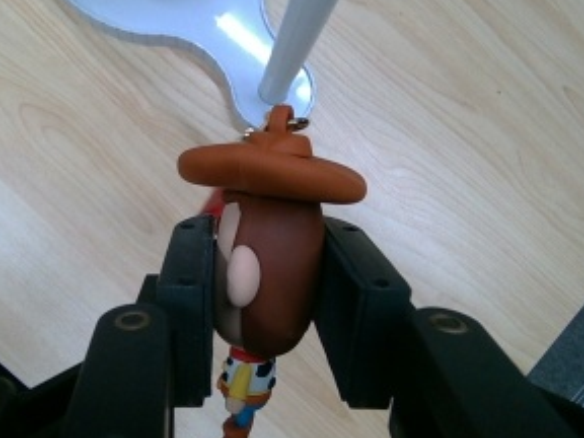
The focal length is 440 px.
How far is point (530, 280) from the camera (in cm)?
32.9
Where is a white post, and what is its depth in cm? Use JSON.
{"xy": [284, 71], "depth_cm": 25.0}
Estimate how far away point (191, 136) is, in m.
0.311
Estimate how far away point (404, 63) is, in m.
0.324
